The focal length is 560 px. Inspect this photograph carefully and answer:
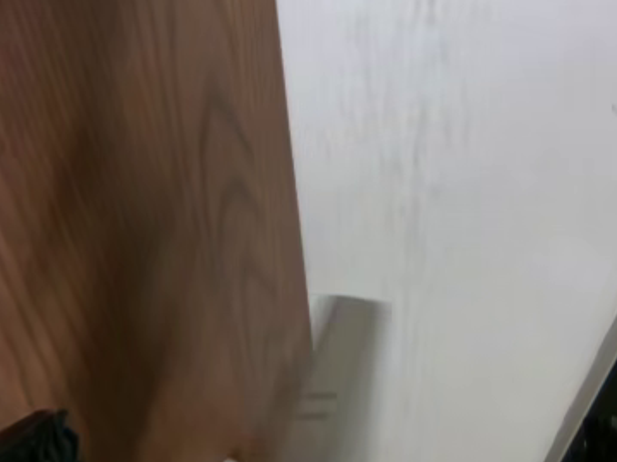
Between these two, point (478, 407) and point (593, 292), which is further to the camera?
point (478, 407)

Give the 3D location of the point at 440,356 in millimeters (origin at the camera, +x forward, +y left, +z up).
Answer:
(703, -170, -161)

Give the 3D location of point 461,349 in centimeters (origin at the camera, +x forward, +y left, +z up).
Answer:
(67.1, -18.8, -14.6)

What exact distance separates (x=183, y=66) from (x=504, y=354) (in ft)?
1.55

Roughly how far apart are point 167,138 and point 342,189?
22.7 centimetres

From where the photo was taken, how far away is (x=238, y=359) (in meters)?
0.64

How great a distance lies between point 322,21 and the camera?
0.48 metres

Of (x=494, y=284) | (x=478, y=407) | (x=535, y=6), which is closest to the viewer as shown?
(x=535, y=6)

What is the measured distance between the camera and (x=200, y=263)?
514 millimetres

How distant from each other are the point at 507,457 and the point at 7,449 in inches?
32.46

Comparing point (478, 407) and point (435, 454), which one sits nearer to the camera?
point (478, 407)

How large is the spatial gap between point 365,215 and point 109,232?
0.944ft

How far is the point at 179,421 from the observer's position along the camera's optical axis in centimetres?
56.5

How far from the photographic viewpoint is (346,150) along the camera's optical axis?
1.843ft

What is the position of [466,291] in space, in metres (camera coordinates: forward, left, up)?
(0.604, -0.174, -0.066)

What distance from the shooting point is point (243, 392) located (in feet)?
2.21

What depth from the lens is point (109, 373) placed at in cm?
45.1

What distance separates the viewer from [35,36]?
31.2 cm

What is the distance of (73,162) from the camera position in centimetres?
35.8

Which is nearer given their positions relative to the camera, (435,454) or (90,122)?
(90,122)

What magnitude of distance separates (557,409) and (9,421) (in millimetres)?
581

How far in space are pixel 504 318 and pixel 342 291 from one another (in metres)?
0.21

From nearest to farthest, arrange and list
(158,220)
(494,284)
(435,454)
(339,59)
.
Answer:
(158,220), (339,59), (494,284), (435,454)
